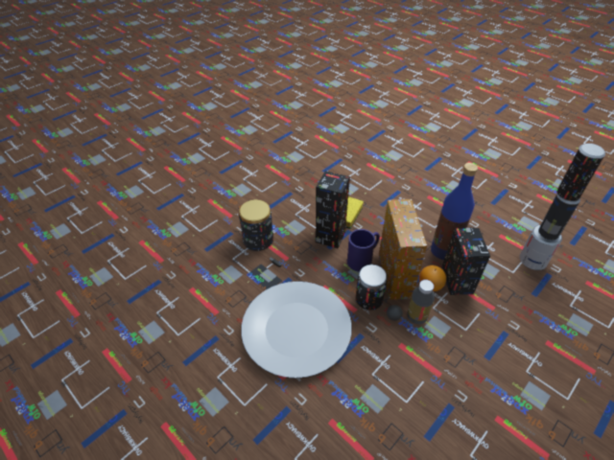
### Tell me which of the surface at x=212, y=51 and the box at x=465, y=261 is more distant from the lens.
The surface at x=212, y=51

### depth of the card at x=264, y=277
121.4 cm

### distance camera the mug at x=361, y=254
117.4 cm

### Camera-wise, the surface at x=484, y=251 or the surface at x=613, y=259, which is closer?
The surface at x=484, y=251

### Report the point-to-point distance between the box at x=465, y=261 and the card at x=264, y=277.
52.1 cm

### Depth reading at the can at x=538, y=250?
117.4 cm

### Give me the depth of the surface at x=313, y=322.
111.0 cm

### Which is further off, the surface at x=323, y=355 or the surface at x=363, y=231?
The surface at x=363, y=231

